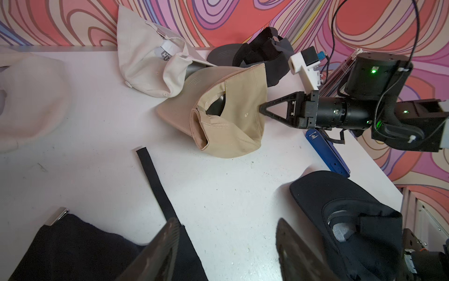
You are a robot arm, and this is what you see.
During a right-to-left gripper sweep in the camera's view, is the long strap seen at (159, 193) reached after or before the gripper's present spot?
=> after
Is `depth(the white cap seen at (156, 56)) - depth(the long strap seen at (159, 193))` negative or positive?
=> positive
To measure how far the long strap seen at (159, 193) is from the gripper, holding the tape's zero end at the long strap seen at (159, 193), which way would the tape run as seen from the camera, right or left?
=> right
